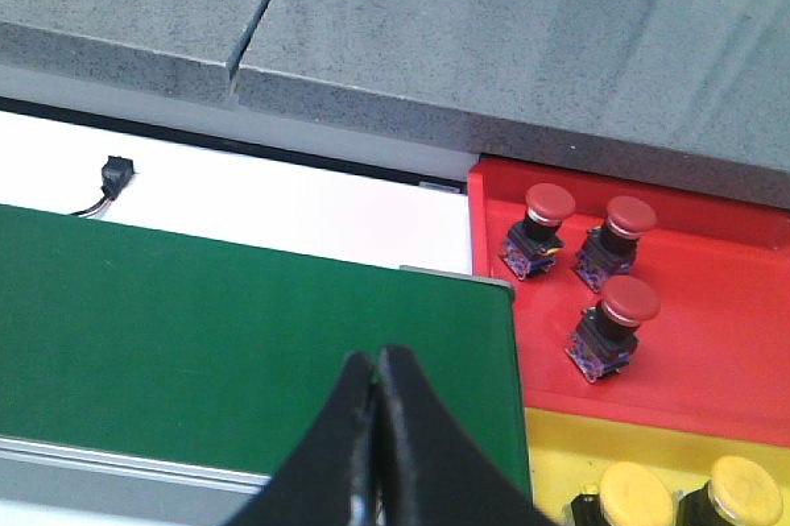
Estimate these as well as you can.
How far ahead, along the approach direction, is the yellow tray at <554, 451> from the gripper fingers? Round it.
Approximately 25 centimeters.
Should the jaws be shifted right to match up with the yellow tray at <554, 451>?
Yes.
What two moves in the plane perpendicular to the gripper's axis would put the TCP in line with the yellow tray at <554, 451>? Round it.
Right 11 centimeters, then down 22 centimeters.
